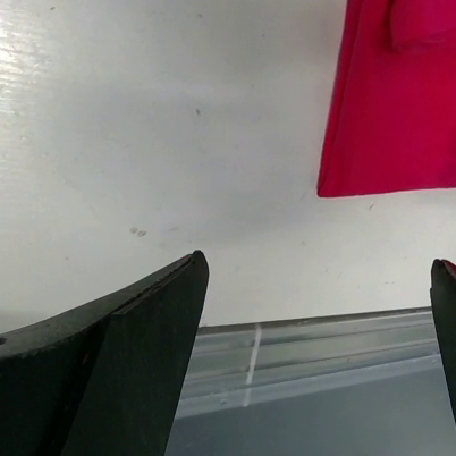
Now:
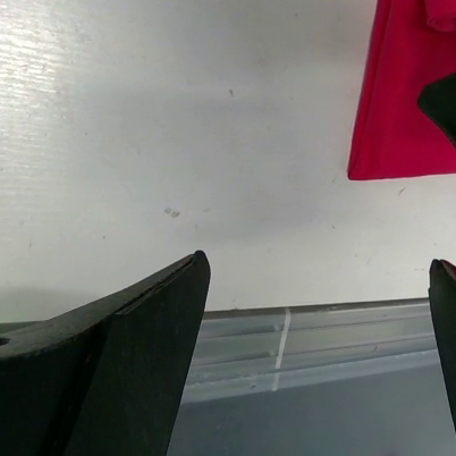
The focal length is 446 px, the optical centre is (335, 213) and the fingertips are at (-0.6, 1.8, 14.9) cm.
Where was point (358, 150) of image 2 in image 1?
[327, 166]
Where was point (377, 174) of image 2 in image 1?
[347, 191]
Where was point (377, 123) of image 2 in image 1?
[345, 141]
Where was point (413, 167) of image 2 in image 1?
[383, 184]
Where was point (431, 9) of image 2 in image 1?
[397, 33]
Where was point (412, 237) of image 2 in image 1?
[382, 251]
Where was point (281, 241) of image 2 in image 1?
[250, 258]
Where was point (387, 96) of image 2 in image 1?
[355, 115]
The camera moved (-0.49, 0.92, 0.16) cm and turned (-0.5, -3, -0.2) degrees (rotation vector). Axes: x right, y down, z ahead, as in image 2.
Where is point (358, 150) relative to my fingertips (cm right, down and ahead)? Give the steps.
In image 1: (327, 166)
Lens distortion: small, but the shift is too small to rely on once the turn is undone
Estimated depth ≈ 29.7 cm
Right of the camera = (x − centre x) × depth / focal length = (358 − 335) × 29.7 / 446 = 1.5 cm
Down from the camera = (y − centre y) × depth / focal length = (150 − 213) × 29.7 / 446 = -4.2 cm
Offset = (right, down, depth) − fingertips = (1.5, -4.2, 29.7) − (-0.6, 1.8, 14.9) = (2.1, -6.0, 14.8) cm
If I closed now, would that point be between the fingertips? no
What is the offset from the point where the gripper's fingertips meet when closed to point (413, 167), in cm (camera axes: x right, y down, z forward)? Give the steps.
In image 1: (383, 184)
Lens distortion: small
Corrected for the turn = (383, 184) rotated by (0.5, 3, 0.2) degrees = (407, 180)
Parallax in y = 180 − 167 = 13 px
Pixels from centre = 180 − 213 = -33 px
Depth = (focal length × move down − pixels from centre × move ahead) / parallax = (446 × 0.92 − (-33) × 0.16) / 13 = (410.32 − (-5.28)) / 13 = 415.6 / 13 = 32.0 cm
Right of the camera = (x − centre x) × depth / focal length = (413 − 335) × 32.0 / 446 = 5.6 cm
Down from the camera = (y − centre y) × depth / focal length = (167 − 213) × 32.0 / 446 = -3.3 cm
Offset = (right, down, depth) − fingertips = (5.6, -3.3, 32.0) − (-0.6, 1.8, 14.9) = (6.2, -5.1, 17.1) cm
If I closed now, would that point be between the fingertips? no
